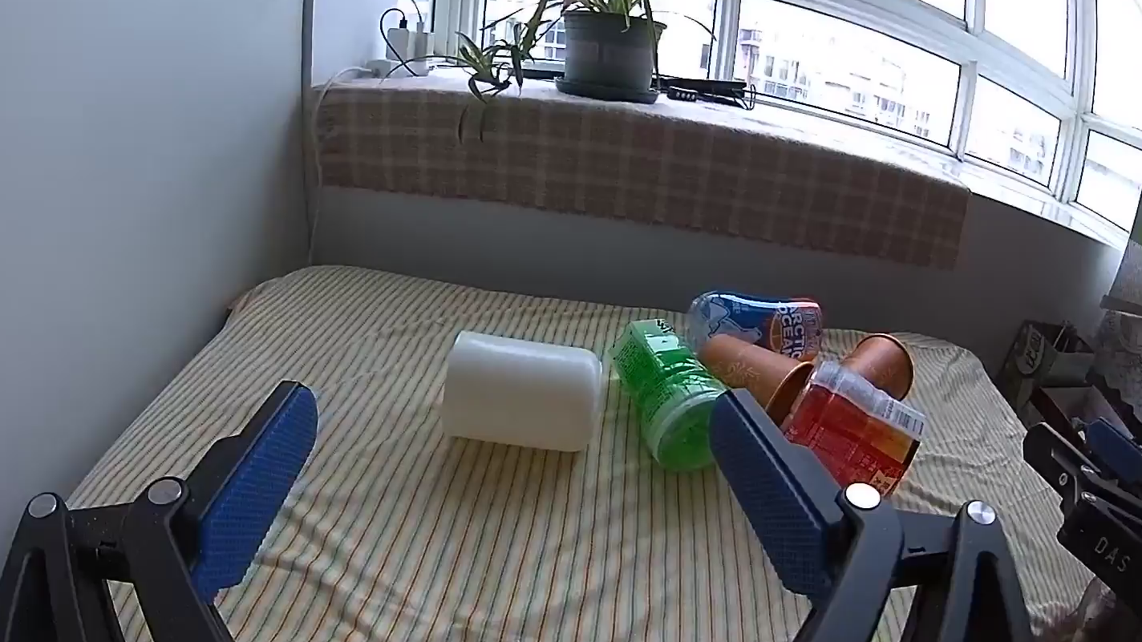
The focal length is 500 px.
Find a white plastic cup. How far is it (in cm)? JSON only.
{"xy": [508, 390], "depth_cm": 29.2}
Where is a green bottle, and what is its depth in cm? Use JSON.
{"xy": [668, 383], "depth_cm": 30.4}
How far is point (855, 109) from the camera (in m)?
1.136
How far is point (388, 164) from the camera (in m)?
0.601
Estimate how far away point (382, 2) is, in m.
0.718
